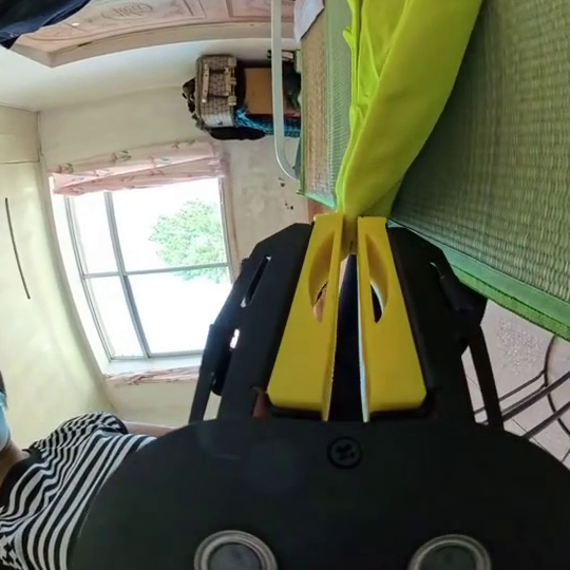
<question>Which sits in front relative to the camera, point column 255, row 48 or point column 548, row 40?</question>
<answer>Point column 548, row 40 is closest.</answer>
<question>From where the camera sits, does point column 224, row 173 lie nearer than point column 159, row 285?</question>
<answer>Yes</answer>
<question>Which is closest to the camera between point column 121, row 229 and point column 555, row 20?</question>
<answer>That would be point column 555, row 20.</answer>
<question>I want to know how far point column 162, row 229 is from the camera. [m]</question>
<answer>Point column 162, row 229 sits about 3.36m away.</answer>
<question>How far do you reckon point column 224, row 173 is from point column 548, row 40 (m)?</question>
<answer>Roughly 3.40m in a straight line.</answer>
